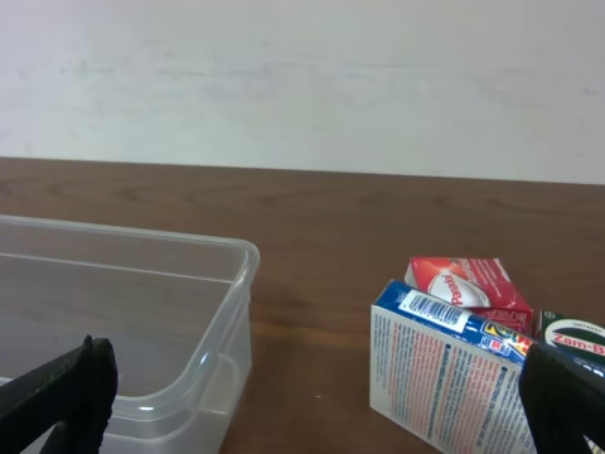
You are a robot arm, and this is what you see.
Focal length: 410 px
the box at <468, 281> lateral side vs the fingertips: right
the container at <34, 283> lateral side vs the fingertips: left
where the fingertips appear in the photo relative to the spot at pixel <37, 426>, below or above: above
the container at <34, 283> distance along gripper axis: 19cm
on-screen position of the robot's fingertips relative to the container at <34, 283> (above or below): below
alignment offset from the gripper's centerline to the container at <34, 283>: left by 21cm, then down by 9cm
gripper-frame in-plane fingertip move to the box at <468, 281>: right by 12cm, then down by 11cm
